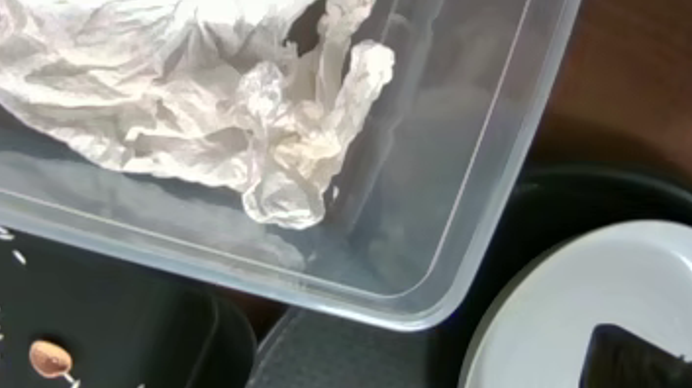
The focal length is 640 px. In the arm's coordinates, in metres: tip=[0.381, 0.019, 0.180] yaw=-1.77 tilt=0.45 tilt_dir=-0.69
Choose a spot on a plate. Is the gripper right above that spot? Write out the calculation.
Plate: at (645, 275)
Going straight down, the gripper lands at: (186, 194)
Offset right in the image ≈ 0.242 m
Offset up in the image ≈ -0.052 m
Image right, in the arm's axes = (cos(yaw), sin(yaw)) = (cos(-1.77), sin(-1.77)) = (-0.198, -0.980)
Image up, in the arm's axes = (-sin(yaw), cos(yaw)) = (0.980, -0.198)
Move = offset right × image right + offset up × image up = 0.242 × (-0.198, -0.980) + (-0.052) × (0.980, -0.198) = (-0.099, -0.227) m
Target = tip + move = (0.381, 0.019) + (-0.099, -0.227) = (0.282, -0.208) m
Distance to move = √((-0.099)² + (-0.227)²) = 0.248 m
Lined up (within 0.02 m)? 0.248 ≥ 0.02, so no
